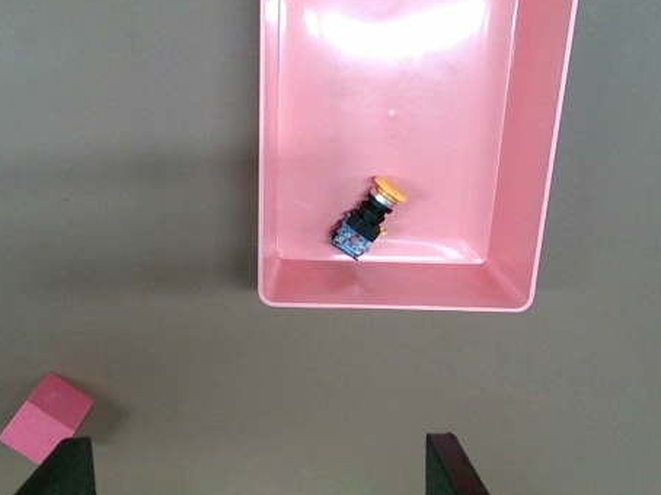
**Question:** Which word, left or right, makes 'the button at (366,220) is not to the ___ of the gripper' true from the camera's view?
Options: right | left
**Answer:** left

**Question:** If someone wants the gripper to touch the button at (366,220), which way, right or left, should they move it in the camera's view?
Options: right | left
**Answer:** right

